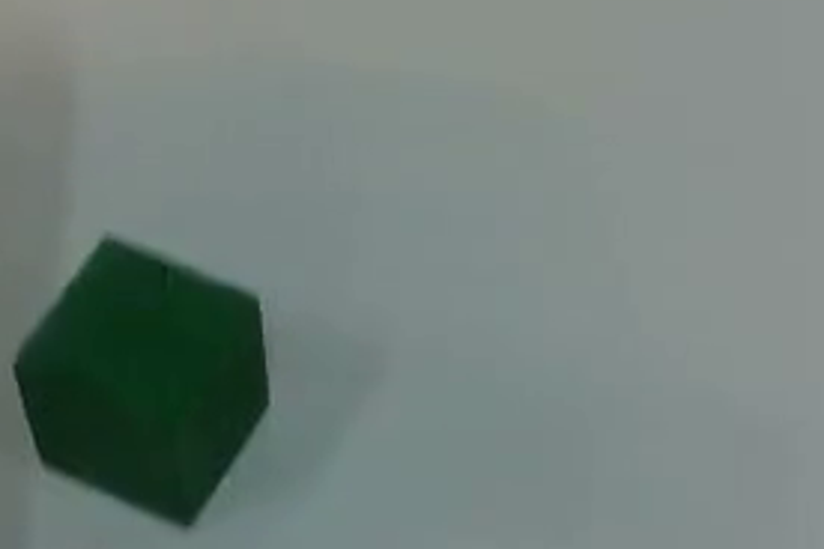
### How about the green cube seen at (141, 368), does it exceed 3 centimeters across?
yep

